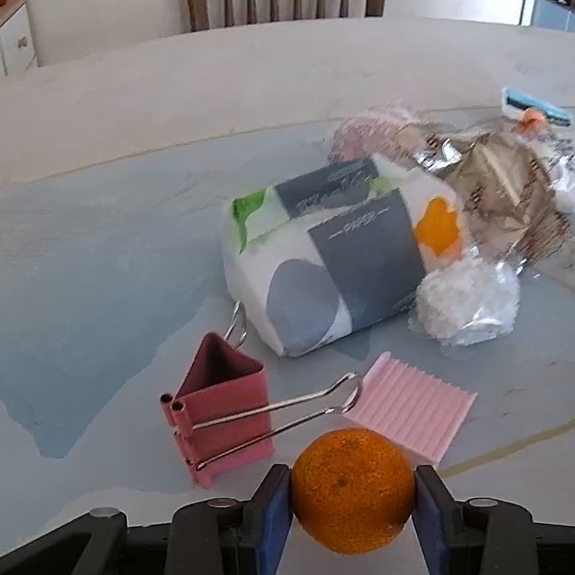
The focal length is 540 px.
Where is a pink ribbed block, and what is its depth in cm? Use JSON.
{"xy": [411, 407], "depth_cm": 21.7}
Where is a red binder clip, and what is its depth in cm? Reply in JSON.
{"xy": [220, 410], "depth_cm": 17.3}
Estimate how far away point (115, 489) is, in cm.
19.0
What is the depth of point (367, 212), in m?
0.230
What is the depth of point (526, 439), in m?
0.216
